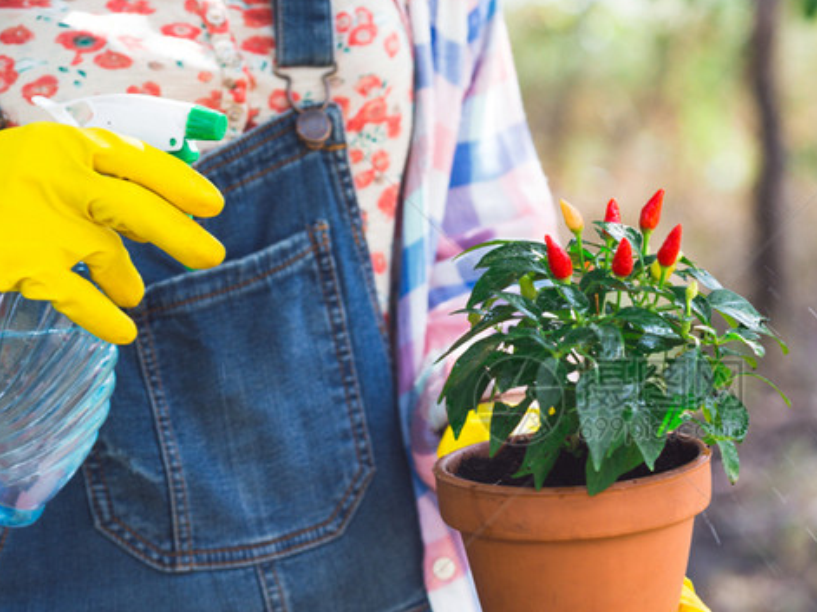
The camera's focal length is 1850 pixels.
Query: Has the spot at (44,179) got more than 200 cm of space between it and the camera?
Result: no
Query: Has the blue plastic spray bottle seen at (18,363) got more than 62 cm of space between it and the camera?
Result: yes
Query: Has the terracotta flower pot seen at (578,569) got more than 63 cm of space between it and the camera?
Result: yes
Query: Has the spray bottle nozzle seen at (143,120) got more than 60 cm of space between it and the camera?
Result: yes
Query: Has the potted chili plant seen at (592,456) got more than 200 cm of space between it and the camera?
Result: no
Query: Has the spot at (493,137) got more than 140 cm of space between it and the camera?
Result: no
